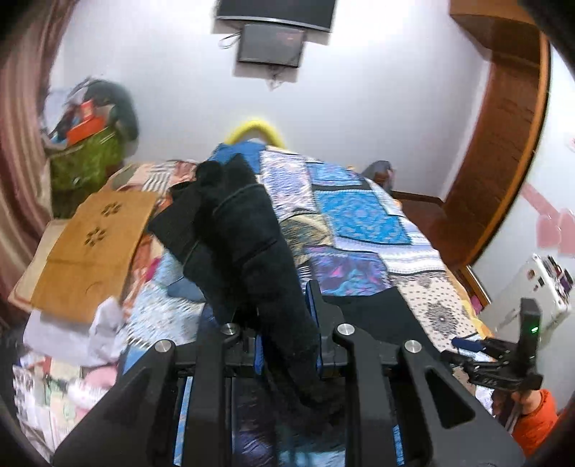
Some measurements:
Operator: Distance from camera to the spot at pixel (252, 130): does it exceed 200cm? Answer yes or no.
Robot: no
Operator: please estimate depth for the bed at (359, 216)
[centimetres] Answer in a sentence. (Use 'None' if it's out of view.)
Robot: Along the camera's viewing axis, the bed at (359, 216) is 64.1cm out.
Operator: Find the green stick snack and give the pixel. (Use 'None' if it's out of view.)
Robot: None
Operator: Who's closer to the camera, the spot at pixel (156, 171) or the spot at pixel (115, 336)? Answer in a sentence.
Robot: Between the spot at pixel (156, 171) and the spot at pixel (115, 336), the one closer to the camera is the spot at pixel (115, 336).
